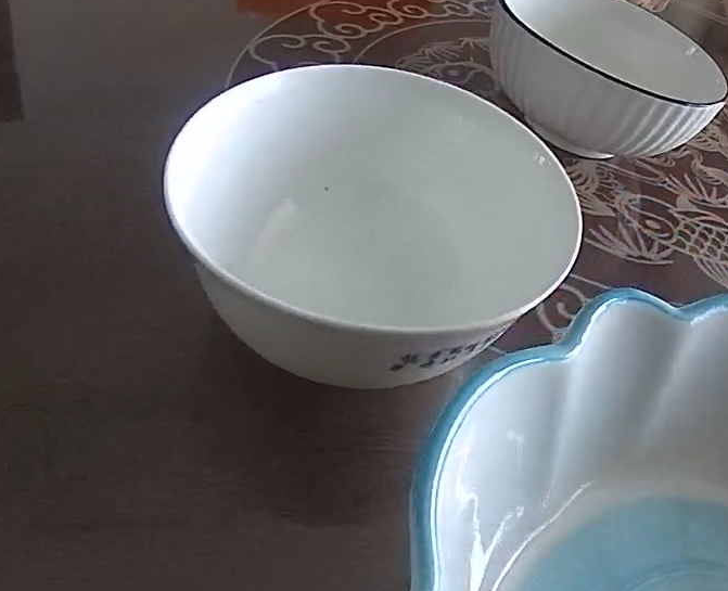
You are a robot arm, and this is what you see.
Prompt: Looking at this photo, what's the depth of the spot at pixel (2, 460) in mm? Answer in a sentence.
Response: Looking through the camera, the spot at pixel (2, 460) is about 170 mm away.

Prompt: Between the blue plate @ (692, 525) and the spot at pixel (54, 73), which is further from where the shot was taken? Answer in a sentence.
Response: Ranking the spot at pixel (54, 73) and the blue plate @ (692, 525) by depth, the farther comes out as the spot at pixel (54, 73).

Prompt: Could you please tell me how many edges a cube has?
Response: A cube has twelve edges.

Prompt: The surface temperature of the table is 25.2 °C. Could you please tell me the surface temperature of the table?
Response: The surface temperature of the table is 25.2 °C.

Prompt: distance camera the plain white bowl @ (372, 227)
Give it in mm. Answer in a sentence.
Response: The plain white bowl @ (372, 227) sits 218 mm from the camera.

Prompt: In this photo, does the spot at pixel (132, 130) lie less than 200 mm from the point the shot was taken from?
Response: no

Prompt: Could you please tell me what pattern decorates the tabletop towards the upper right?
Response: Pale swirls and fish-like designs

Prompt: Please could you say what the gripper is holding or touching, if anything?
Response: Nothing visible; no gripper in view

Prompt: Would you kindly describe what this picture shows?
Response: Two white bowls and a wavy-edged white and blue dish sit on a dark brown table with a pale decorative pattern.

